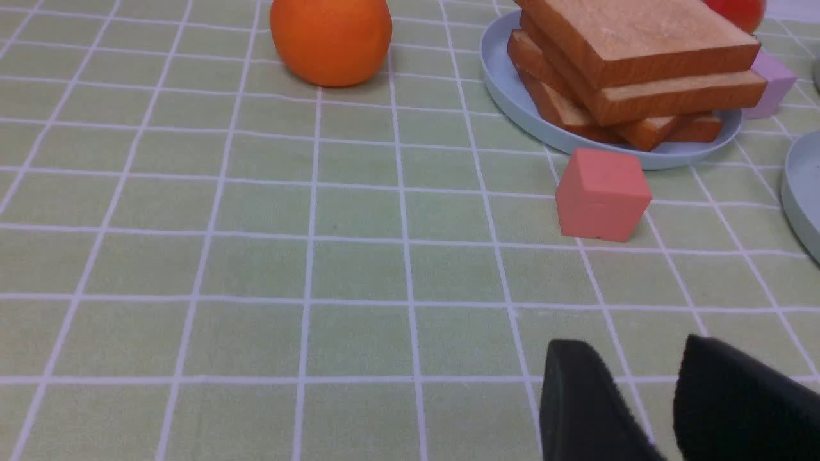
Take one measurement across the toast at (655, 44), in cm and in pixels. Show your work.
True span ≈ 11.9 cm
Edge pixels: (560, 44), (760, 44)
Span in pixels = 760 - 560 = 200 px
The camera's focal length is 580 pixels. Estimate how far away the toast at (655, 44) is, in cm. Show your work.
Depth = focal length * true span / span in pixels = 580 * 11.9 / 200 = 34.5 cm
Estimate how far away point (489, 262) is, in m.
0.290
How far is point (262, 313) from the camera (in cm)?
25.0
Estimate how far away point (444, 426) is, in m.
0.227
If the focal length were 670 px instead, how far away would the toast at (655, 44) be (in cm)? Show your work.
Depth = focal length * true span / span in pixels = 670 * 11.9 / 200 = 39.9 cm
